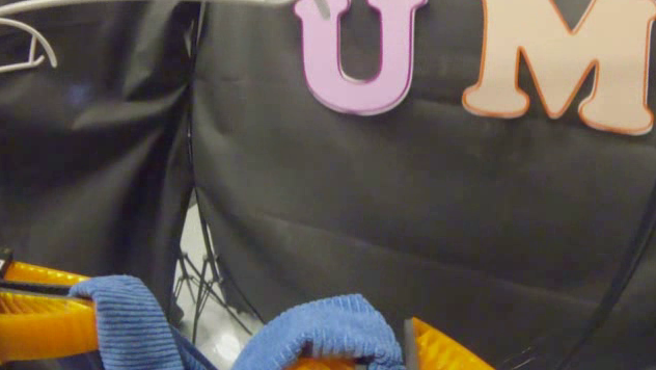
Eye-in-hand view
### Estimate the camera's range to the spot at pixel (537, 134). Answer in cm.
46.6 centimeters.

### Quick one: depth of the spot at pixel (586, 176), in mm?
435 millimeters.

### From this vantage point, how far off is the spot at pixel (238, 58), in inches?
29.6 inches.

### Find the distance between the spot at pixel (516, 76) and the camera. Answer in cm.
44.6 centimeters.

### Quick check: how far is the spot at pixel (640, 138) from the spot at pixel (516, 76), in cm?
26.0 centimeters.

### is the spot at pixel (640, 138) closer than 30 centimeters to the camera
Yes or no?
No.

